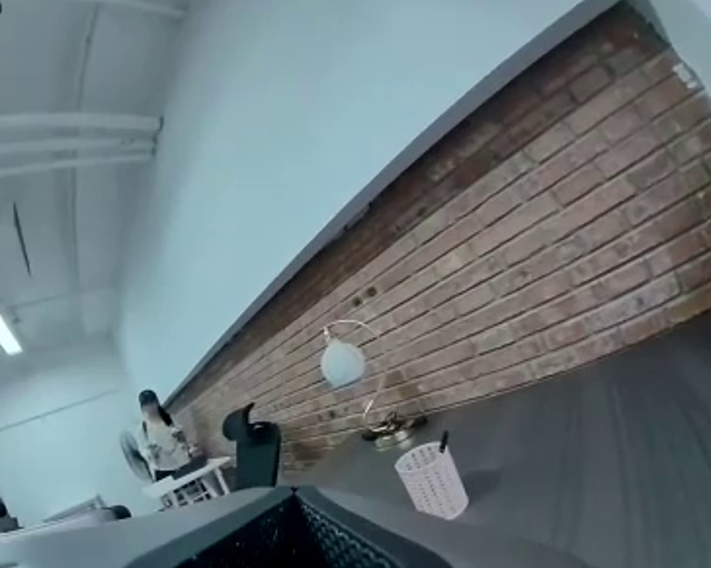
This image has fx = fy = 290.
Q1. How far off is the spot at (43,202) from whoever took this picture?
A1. Roughly 153.6 cm from the viewpoint.

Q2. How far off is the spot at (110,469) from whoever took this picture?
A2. Roughly 252.6 cm from the viewpoint.

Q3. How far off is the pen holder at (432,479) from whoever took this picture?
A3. Roughly 36.3 cm from the viewpoint.

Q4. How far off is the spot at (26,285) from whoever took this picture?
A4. Roughly 190.0 cm from the viewpoint.

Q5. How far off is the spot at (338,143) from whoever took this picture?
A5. Roughly 83.7 cm from the viewpoint.

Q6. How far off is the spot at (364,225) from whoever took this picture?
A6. Roughly 98.0 cm from the viewpoint.

